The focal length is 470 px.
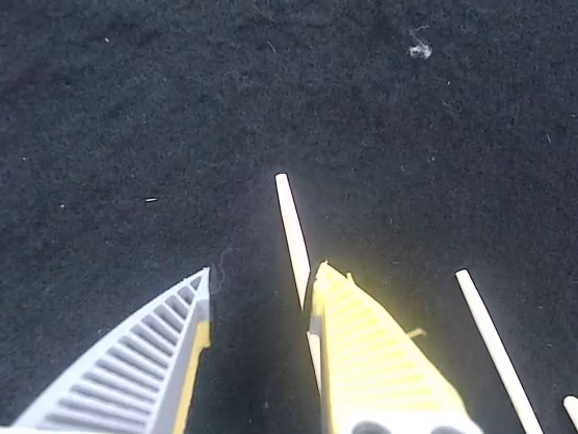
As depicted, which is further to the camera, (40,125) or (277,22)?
(277,22)

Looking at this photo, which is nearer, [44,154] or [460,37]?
[44,154]

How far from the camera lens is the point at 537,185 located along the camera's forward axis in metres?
0.195

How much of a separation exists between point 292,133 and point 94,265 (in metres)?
0.077

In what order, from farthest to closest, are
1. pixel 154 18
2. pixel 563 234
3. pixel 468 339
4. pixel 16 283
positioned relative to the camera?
pixel 563 234 → pixel 468 339 → pixel 154 18 → pixel 16 283

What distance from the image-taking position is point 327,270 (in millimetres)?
132

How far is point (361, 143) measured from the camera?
171 millimetres

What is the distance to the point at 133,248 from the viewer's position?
143mm

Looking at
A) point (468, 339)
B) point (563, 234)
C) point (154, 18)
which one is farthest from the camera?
point (563, 234)

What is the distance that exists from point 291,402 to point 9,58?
0.447 ft

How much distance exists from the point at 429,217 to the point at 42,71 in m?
0.139

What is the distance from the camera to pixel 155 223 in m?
0.145

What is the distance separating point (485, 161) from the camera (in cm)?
18.8

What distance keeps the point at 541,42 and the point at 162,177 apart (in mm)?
168

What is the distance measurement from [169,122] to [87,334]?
69 millimetres

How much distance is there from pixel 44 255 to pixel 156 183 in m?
0.039

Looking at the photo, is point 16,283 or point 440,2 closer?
point 16,283

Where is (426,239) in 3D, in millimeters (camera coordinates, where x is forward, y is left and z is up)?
(175, -50, -8)

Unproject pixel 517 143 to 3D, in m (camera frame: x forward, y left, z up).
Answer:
(0.194, -0.091, 0.029)

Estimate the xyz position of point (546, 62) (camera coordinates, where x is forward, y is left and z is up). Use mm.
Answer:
(205, -108, 64)

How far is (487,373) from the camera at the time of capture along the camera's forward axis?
0.580ft

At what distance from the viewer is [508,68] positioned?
0.197 metres

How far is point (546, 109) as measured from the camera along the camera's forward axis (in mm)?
202
